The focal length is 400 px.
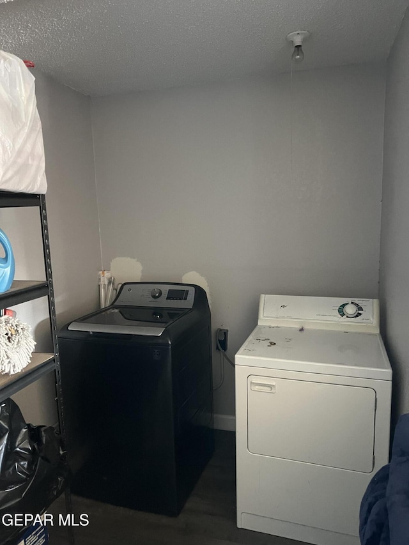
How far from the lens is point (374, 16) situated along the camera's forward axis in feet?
5.06

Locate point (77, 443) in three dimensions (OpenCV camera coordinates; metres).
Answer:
(-0.61, 0.82, 1.92)

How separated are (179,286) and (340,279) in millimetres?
894

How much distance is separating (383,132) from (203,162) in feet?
3.17

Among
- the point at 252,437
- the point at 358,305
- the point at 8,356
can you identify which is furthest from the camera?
the point at 358,305

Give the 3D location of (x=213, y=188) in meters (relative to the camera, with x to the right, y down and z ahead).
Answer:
(0.05, -0.49, 2.35)

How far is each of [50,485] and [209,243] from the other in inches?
57.3

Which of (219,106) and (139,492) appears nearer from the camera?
(139,492)

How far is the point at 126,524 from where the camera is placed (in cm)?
180

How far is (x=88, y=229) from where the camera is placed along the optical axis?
96.9 inches

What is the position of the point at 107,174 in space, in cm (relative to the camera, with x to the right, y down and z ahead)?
(-61, -62, 251)

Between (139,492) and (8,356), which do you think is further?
(139,492)

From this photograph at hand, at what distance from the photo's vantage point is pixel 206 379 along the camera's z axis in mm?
2193

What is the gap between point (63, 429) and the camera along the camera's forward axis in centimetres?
166

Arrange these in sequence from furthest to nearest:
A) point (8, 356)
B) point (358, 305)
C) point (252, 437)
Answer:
point (358, 305) > point (252, 437) > point (8, 356)

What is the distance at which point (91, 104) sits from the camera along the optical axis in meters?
2.48

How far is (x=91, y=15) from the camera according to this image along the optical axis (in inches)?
57.7

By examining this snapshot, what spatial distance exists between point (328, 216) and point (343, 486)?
1.30 metres

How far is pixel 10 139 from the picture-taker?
4.20 feet

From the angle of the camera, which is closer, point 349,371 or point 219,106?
point 349,371

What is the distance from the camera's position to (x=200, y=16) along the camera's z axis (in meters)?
1.50

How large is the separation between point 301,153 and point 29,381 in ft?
5.65

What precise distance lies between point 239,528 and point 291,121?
201 centimetres
